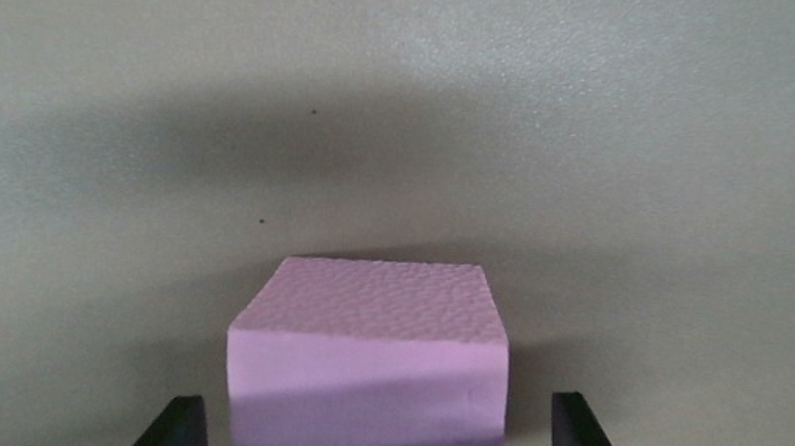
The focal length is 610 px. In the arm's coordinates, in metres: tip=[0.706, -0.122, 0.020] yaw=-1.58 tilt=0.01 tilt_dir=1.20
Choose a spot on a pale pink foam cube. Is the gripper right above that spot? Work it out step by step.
Pale pink foam cube: pixel (370, 407)
Going straight down, the gripper lands at: (380, 402)
Gap right in the image ≈ 0.001 m
Gap up in the image ≈ 0.017 m
Image right, in the arm's axes = (cos(yaw), sin(yaw)) = (cos(-1.58), sin(-1.58)) = (-0.009, -1.000)
Image up, in the arm's axes = (-sin(yaw), cos(yaw)) = (1.000, -0.009)
Move = gap right × image right + gap up × image up = 0.001 × (-0.009, -1.000) + 0.017 × (1.000, -0.009) = (0.017, -0.001) m
New position = tip + move = (0.706, -0.122) + (0.017, -0.001) = (0.723, -0.123) m
Distance to move = √(0.017² + (-0.001)²) = 0.017 m
Lined up (within 0.02 m)? 0.017 < 0.02, so yes
